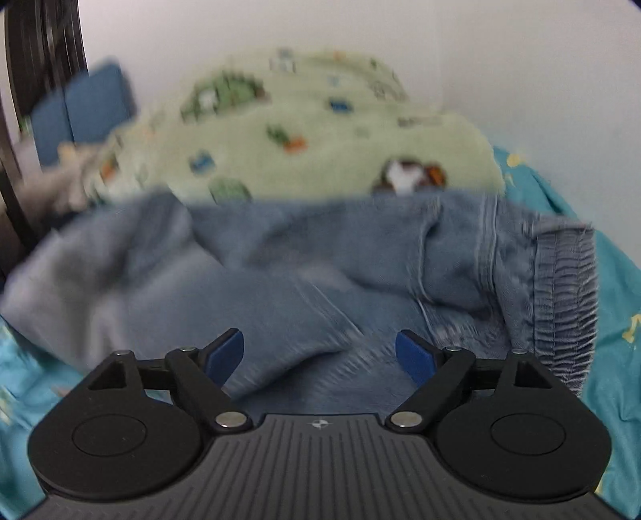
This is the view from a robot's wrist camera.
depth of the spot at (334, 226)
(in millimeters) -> Its depth is about 254 mm.
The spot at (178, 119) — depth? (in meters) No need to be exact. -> It's 0.52 m away.
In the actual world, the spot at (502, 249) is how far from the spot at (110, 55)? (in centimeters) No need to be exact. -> Around 147 cm.
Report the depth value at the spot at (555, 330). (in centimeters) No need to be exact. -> The spot at (555, 330) sits about 13 cm away.
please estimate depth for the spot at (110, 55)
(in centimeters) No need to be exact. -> Roughly 79 cm.
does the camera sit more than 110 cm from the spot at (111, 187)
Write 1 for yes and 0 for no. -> 0
